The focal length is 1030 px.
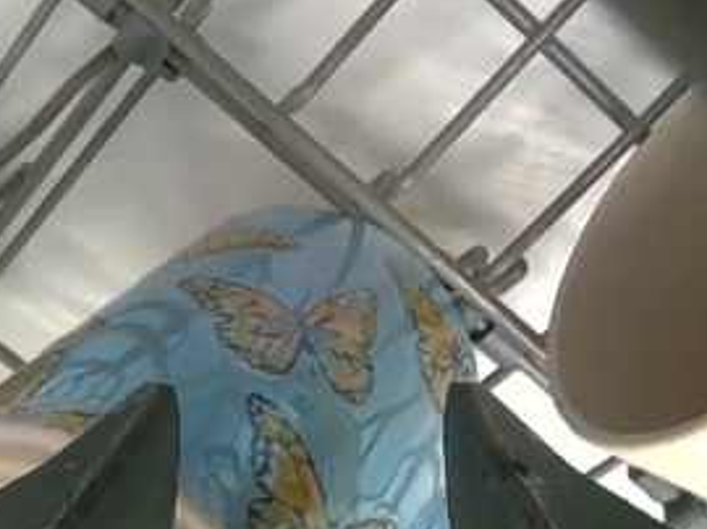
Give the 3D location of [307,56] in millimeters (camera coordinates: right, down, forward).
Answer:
(-12, -54, 266)

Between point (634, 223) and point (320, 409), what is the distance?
0.076m

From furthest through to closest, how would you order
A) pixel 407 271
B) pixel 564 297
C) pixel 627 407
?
pixel 407 271 → pixel 564 297 → pixel 627 407

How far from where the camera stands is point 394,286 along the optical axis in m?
0.235

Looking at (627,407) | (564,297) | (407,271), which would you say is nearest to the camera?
(627,407)

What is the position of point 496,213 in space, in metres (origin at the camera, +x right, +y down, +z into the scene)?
(0.038, -0.013, 0.271)

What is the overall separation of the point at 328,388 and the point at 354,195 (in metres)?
0.075

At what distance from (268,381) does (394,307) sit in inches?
1.97

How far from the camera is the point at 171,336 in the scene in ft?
0.611

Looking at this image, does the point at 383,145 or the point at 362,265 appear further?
the point at 383,145

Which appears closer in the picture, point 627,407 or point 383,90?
point 627,407

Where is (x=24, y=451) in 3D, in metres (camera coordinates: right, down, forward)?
(-0.050, 0.029, 0.157)

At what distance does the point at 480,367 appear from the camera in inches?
11.25

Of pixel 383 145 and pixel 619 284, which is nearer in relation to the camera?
pixel 619 284

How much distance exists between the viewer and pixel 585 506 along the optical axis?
9.6 centimetres

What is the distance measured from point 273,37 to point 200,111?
0.093ft

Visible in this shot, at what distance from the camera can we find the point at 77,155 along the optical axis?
285 mm

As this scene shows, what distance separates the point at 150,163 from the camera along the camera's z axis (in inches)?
11.22

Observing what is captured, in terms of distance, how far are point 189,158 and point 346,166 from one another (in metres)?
0.045

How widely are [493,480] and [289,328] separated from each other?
0.329 ft

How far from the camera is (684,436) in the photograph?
0.158 m

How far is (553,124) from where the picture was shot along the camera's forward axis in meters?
0.261

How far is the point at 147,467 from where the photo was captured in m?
0.119
